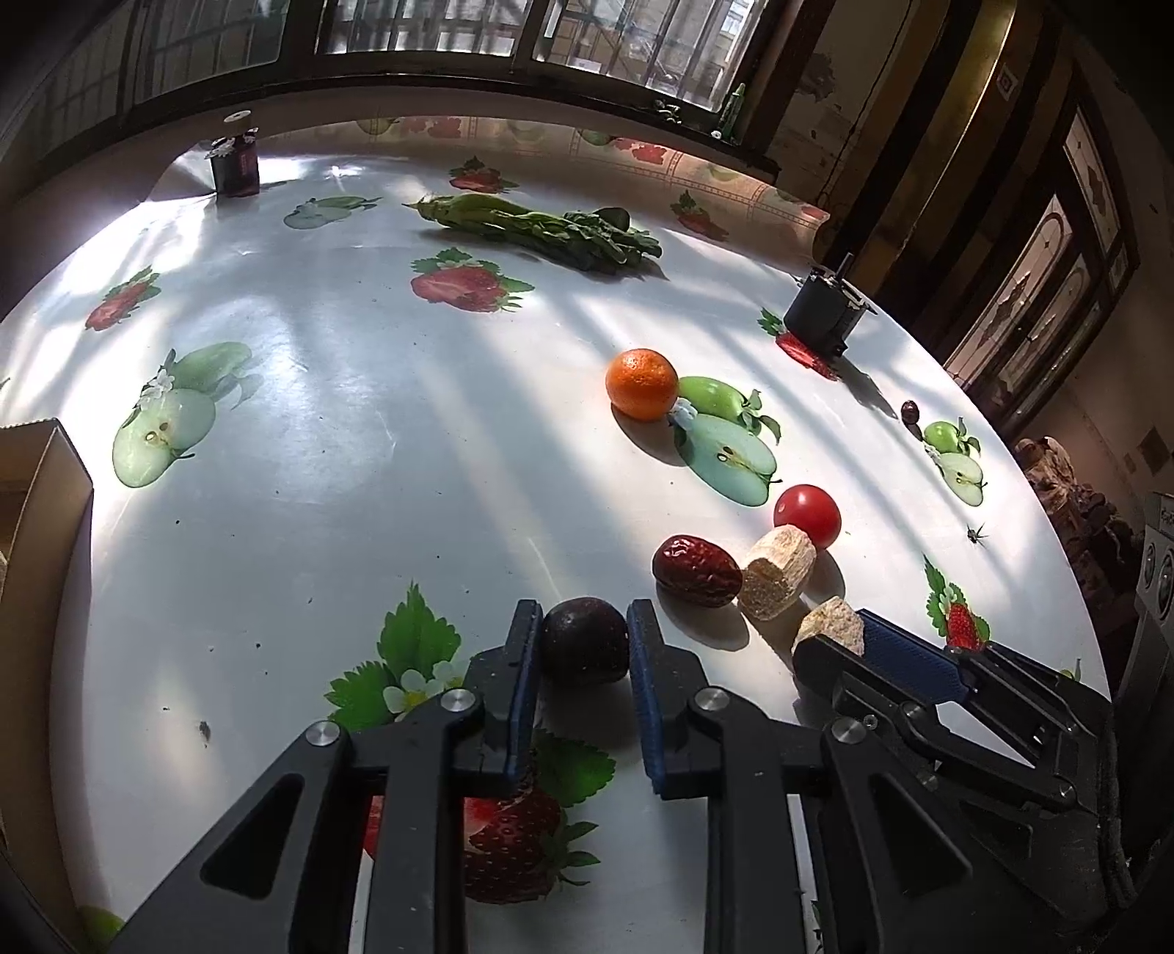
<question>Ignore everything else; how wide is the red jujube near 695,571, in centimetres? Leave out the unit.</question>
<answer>2</answer>
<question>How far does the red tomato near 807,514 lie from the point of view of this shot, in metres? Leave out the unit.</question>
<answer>0.17</answer>
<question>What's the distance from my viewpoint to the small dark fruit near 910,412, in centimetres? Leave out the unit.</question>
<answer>31</answer>
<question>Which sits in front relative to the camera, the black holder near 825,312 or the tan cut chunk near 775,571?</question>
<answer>tan cut chunk</answer>
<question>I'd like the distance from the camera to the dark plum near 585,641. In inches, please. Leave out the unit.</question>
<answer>4</answer>
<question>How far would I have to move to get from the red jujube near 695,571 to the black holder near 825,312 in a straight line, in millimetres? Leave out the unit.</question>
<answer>295</answer>
